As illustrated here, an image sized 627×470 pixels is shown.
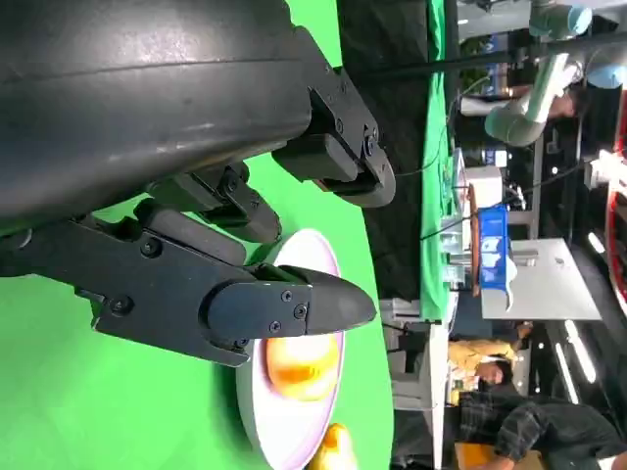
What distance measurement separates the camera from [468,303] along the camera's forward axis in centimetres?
172.9

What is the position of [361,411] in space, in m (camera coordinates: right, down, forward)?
(0.062, 0.259, 0.564)

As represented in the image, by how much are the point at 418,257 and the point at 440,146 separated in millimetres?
291

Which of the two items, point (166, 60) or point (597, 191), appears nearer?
point (166, 60)

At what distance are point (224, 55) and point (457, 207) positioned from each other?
1.475m

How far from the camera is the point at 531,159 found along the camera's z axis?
5.300 m

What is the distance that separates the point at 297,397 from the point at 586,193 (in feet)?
19.811

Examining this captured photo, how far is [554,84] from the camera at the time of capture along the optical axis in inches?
51.80

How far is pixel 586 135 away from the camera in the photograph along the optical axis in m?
5.047

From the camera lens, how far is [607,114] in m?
4.887

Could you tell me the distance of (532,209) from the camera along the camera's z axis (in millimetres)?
5371

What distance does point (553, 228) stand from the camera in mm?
5291

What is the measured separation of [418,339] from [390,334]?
0.244 meters

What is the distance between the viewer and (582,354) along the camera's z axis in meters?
4.941

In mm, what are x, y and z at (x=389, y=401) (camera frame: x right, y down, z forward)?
(140, 332, 767)

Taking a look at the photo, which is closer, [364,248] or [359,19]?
[364,248]

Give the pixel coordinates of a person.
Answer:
[509, 421]

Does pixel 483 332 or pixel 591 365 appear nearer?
pixel 483 332
